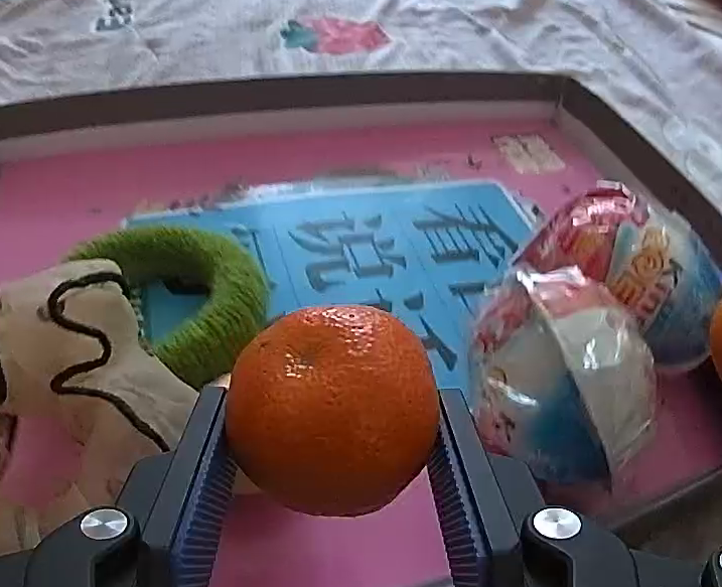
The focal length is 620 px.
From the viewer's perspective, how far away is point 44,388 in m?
0.109

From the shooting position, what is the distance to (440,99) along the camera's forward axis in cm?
30.5

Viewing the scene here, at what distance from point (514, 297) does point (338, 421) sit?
0.083m

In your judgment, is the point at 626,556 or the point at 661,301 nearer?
the point at 626,556

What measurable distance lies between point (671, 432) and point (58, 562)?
0.624 ft

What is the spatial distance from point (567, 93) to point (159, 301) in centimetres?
24.3

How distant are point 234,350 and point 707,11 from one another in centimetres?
74.3

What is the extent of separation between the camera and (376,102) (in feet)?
0.966

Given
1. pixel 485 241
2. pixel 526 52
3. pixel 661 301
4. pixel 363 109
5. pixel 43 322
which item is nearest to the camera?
pixel 43 322

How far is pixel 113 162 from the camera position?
0.254m

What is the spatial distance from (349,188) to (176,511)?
7.83 inches

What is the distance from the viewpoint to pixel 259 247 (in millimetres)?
232

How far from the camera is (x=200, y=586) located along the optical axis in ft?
0.267

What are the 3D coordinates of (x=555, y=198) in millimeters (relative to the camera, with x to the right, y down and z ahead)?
(92, -43, 281)

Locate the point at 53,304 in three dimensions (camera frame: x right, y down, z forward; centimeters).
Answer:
(-6.2, 0.3, 11.5)

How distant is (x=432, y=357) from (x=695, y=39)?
43.2 centimetres

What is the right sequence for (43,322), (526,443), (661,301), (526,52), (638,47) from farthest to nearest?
(638,47) > (526,52) > (661,301) > (526,443) > (43,322)

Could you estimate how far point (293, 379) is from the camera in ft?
0.333

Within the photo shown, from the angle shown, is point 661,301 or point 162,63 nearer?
point 661,301

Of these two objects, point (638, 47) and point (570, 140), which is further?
point (638, 47)

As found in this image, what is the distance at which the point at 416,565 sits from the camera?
15.5 centimetres

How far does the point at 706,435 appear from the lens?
19.2 centimetres

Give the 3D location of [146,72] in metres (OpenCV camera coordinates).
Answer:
(-0.120, -0.122, 0.317)
